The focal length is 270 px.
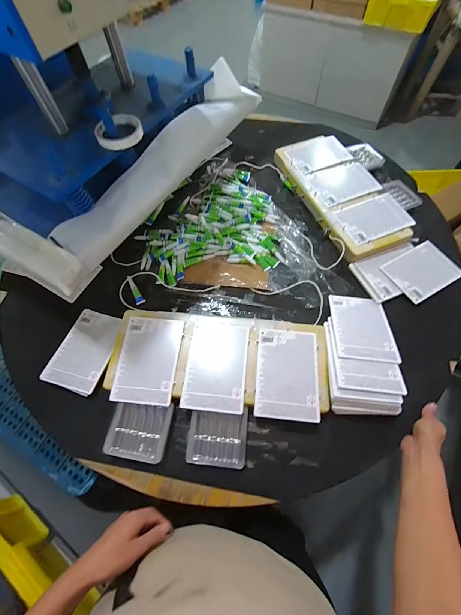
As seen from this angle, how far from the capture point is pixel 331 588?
0.937 m

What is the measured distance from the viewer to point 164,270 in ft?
2.175

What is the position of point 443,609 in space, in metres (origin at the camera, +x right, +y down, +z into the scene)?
(0.225, 0.318, 0.287)

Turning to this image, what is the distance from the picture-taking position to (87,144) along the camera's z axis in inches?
21.24

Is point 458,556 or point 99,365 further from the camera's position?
point 99,365

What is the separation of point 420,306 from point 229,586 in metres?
0.605

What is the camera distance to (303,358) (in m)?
0.527

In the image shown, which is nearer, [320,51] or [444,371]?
[444,371]

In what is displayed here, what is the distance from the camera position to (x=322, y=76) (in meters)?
2.078

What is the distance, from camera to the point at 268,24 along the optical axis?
196.3cm

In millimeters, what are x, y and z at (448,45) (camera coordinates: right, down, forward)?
(1427, -1716, 1777)

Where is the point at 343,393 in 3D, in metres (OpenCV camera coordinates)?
(0.200, 0.153, 0.481)

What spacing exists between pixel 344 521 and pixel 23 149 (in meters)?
1.487

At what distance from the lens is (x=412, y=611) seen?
29.8 centimetres

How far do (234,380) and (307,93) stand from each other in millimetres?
2616

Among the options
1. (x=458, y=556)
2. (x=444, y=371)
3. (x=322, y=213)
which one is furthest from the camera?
(x=322, y=213)

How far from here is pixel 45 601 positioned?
0.320 m

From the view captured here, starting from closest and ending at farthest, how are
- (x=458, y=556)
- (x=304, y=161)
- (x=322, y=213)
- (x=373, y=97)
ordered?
1. (x=458, y=556)
2. (x=322, y=213)
3. (x=304, y=161)
4. (x=373, y=97)

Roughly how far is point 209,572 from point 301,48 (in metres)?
2.849

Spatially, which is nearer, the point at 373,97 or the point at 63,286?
the point at 63,286

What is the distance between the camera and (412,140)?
1.894 meters

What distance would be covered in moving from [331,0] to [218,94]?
187.2cm

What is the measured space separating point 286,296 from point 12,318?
0.629 m
